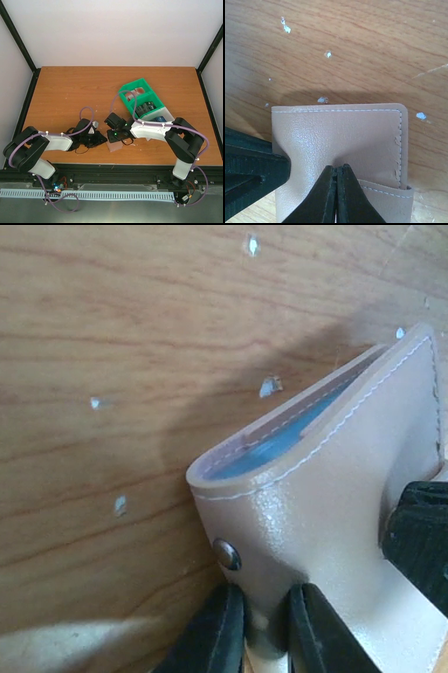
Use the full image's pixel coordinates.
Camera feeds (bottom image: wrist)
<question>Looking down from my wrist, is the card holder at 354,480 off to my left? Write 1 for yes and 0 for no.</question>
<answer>0</answer>
